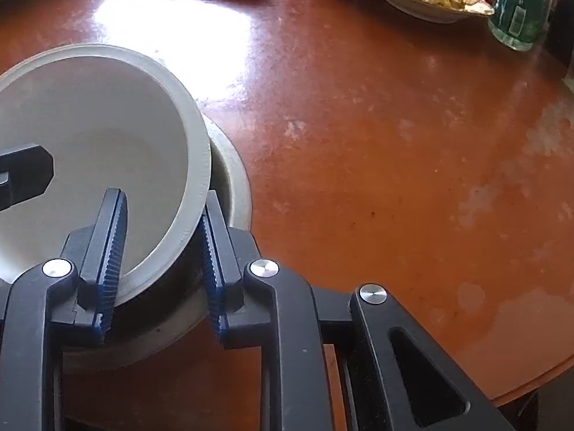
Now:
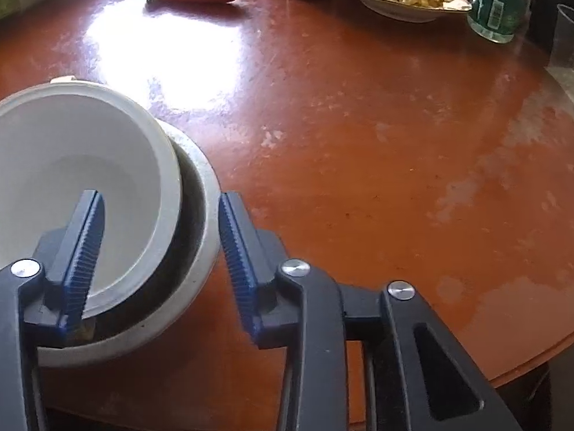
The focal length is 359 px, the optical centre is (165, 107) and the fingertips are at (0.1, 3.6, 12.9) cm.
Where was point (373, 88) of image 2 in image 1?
[396, 85]
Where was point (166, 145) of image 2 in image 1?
[198, 120]
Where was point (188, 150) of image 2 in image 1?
[212, 134]
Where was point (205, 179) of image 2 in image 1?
[231, 167]
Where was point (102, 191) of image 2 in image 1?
[125, 182]
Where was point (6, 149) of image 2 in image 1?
[18, 121]
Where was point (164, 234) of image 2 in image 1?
[184, 227]
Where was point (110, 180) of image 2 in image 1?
[132, 159]
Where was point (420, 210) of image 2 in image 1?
[441, 214]
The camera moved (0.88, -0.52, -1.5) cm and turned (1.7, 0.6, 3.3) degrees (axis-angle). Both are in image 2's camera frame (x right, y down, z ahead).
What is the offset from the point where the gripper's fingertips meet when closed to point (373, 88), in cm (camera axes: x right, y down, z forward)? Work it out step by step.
In image 1: (396, 85)
Lens distortion: too large to triangulate
Depth by eye: about 25.7 cm
Right of the camera: about 17.0 cm
Down from the camera: about -1.5 cm
From the fingertips = (right, down, depth) - fingertips = (17.0, -1.5, 25.7) - (0.1, 3.6, 12.9) = (16.9, -5.1, 12.8) cm
Between the fingers? no
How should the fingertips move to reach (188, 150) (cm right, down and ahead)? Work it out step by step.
In image 1: (212, 134)
Lens distortion: small
With the camera's turn undone = (212, 134) rotated by (-1.7, -0.6, -3.3) degrees = (210, 142)
Shift in x = 210 - 188 = 22 px
Pixels from centre = 210 - 165 = 45 px
Depth = (focal length * move right - pixels from centre * move ahead) / shift = (359 * 0.88 - 45 * (-1.5)) / 22 = (315.92 - (-67.5)) / 22 = 383.42 / 22 = 17.4 cm
Right of the camera = (x - centre x) * depth / focal length = (188 - 165) * 17.4 / 359 = 1.1 cm
Down from the camera = (y - centre y) * depth / focal length = (150 - 107) * 17.4 / 359 = 2.1 cm
From the fingertips = (right, down, depth) - fingertips = (1.1, 2.1, 17.4) - (0.1, 3.6, 12.9) = (1.0, -1.5, 4.5) cm
Between the fingers? no
